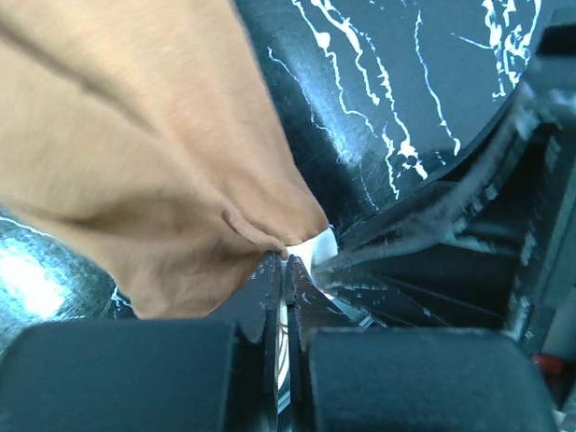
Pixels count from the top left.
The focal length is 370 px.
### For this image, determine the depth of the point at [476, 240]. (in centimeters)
9.0 centimeters

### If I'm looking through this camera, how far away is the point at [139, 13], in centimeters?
12.7 centimeters

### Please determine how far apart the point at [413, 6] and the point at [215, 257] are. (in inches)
6.2 inches

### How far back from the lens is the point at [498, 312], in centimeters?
10.8 centimeters

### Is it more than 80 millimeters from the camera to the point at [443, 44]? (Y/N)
Y

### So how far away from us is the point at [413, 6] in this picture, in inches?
7.1 inches

